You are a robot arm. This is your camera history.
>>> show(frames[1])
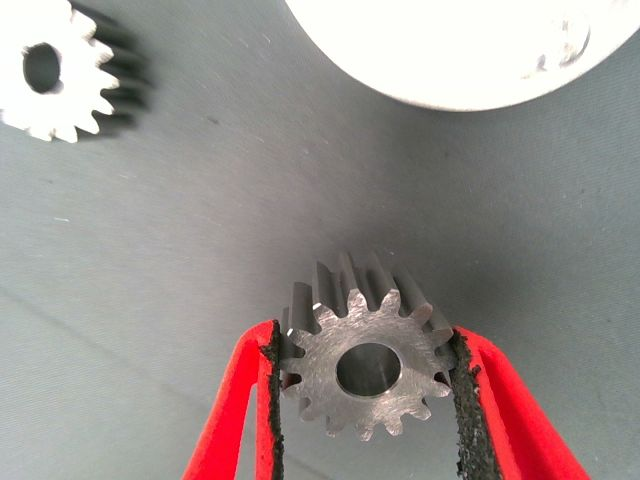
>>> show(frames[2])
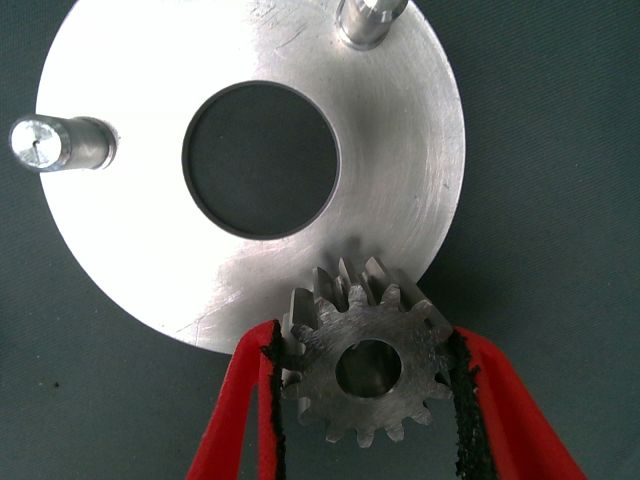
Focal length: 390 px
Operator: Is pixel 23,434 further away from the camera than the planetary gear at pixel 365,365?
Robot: yes
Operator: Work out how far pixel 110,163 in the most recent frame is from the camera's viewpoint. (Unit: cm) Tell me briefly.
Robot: I'd estimate 11.5 cm.
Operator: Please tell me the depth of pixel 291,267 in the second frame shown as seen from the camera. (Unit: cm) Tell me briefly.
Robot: Roughly 13.0 cm from the viewpoint.
